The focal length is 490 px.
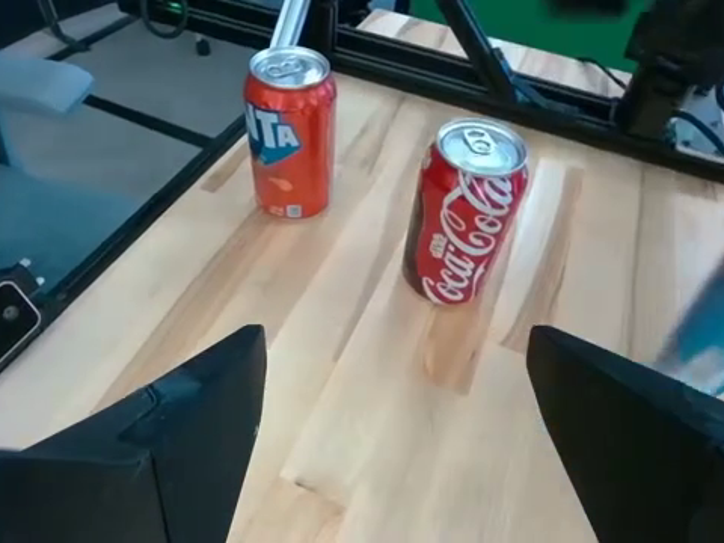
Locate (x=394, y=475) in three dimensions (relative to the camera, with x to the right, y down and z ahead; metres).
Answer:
(0.019, 0.118, 0.284)

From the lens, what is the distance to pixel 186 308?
348 mm

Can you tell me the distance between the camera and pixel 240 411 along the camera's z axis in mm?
88

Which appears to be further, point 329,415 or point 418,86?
point 418,86

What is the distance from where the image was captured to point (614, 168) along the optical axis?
19.19 inches

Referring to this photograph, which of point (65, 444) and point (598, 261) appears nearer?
point (65, 444)

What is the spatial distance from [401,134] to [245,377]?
0.442m

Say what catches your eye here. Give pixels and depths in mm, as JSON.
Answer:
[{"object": "orange soda can", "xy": [287, 134], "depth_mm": 338}, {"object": "red cola can", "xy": [465, 211], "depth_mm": 287}]

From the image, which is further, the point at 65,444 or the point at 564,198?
the point at 564,198

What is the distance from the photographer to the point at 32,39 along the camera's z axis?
2.220 metres

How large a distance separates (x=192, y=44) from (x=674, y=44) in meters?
2.419

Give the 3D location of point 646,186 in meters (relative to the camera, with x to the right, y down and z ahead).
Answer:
(0.277, -0.083, 0.471)

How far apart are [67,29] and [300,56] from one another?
2.606 metres

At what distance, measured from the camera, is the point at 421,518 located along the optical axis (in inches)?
10.68

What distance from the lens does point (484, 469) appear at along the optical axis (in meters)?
0.290

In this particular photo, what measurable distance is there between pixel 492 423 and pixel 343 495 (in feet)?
0.338

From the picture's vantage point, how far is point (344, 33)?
1.921 ft

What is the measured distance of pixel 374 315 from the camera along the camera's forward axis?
13.97 inches
